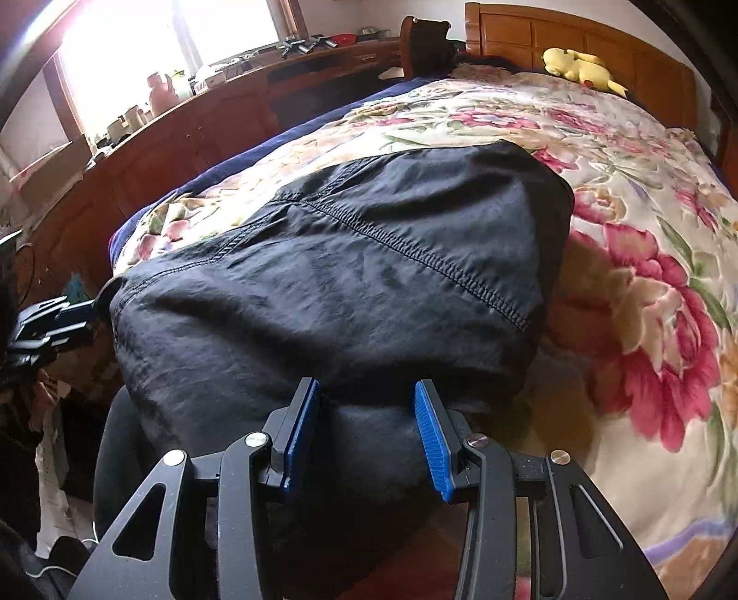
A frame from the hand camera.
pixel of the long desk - (x=208, y=120)
